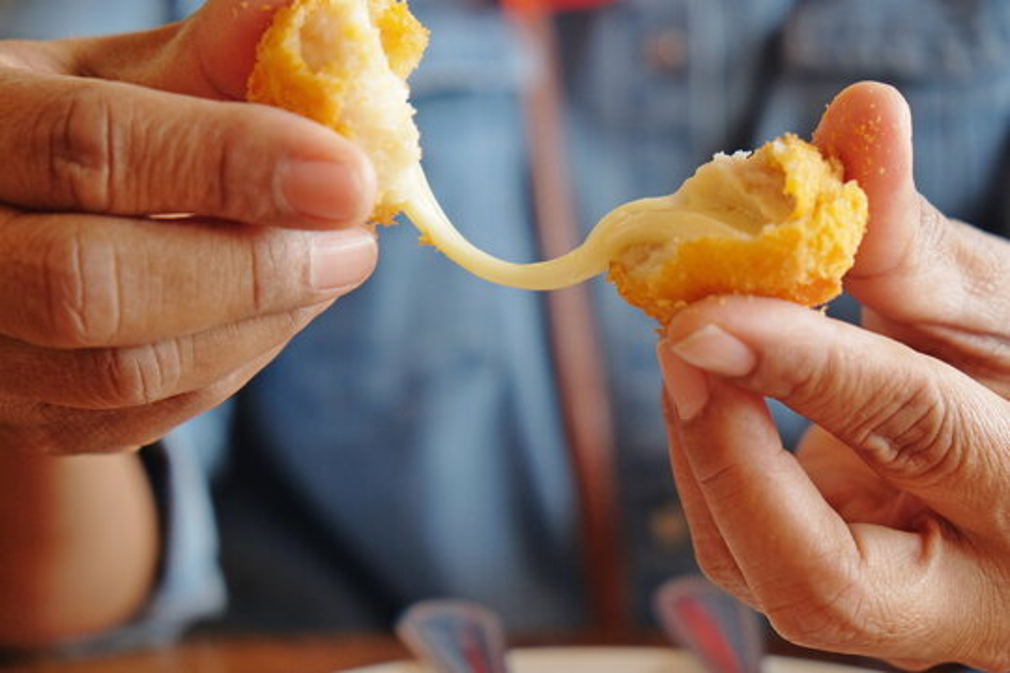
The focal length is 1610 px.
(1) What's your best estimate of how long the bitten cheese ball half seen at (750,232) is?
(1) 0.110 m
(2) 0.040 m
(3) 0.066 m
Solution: 2
